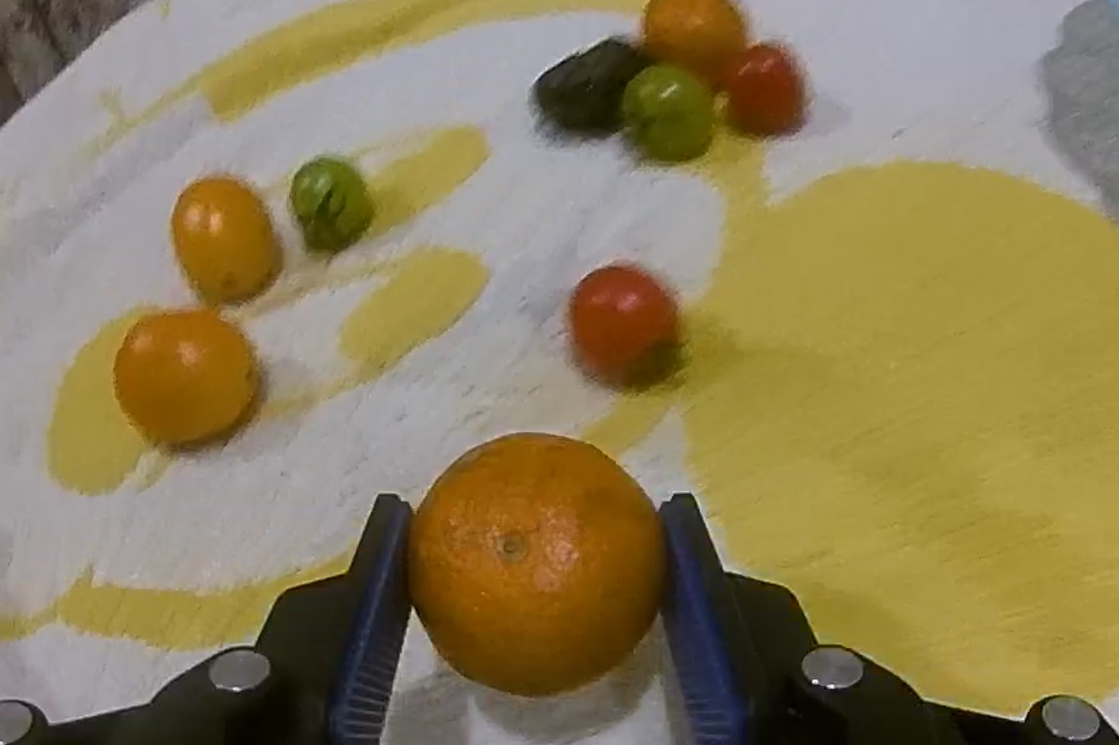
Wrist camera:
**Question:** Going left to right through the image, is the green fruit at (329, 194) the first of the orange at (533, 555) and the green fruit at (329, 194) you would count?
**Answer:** yes

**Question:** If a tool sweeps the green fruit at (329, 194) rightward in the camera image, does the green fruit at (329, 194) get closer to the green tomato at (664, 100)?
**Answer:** yes

